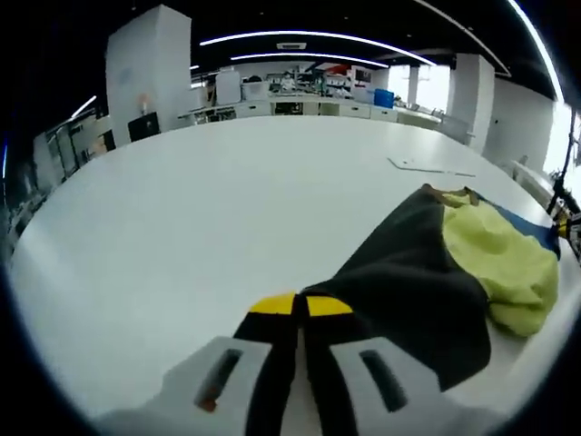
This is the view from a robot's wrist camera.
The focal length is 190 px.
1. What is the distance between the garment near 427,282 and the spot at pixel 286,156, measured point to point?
33.2 cm.
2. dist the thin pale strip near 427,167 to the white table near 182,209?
47.5 cm.
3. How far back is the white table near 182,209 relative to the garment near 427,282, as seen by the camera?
11.8 cm.
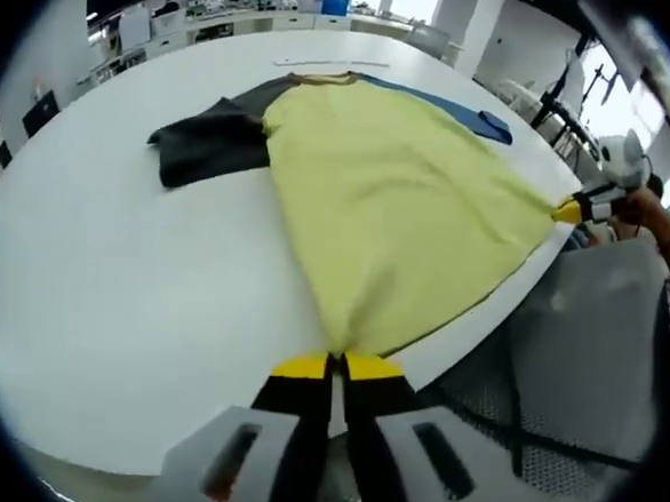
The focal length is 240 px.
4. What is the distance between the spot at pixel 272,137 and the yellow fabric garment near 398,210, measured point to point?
15.7 cm.
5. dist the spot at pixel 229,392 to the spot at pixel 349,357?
8.1 cm.
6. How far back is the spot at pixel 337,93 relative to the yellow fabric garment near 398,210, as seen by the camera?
12.3 cm.
